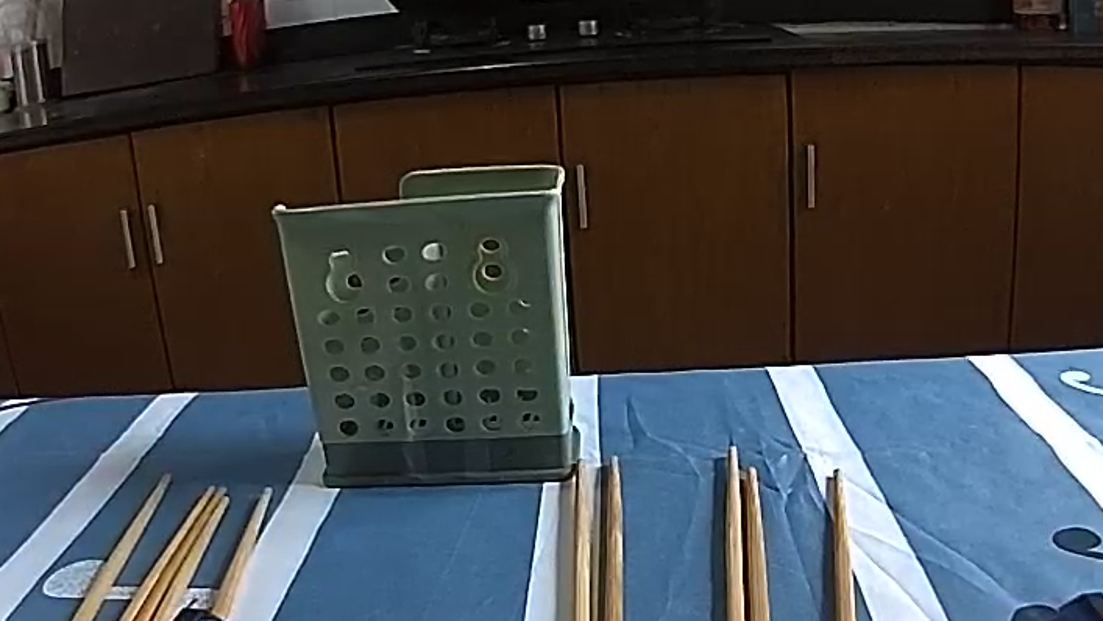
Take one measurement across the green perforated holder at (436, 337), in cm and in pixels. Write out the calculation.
Actual size ≈ 13.2 cm
Edges: (296, 336), (566, 322)
Apparent size = √((566 - 296)² + (336 - 322)²) = 270 px
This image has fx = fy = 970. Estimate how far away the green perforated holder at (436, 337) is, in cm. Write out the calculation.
Depth = focal length × actual size / apparent size = 970 × 13.2 / 270 = 47.4 cm
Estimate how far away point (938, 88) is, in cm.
156.7
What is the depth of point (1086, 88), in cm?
157.3
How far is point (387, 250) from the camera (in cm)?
42.8
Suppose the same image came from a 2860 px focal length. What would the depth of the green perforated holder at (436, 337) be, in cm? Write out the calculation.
Depth = focal length × actual size / apparent size = 2860 × 13.2 / 270 = 139.8 cm
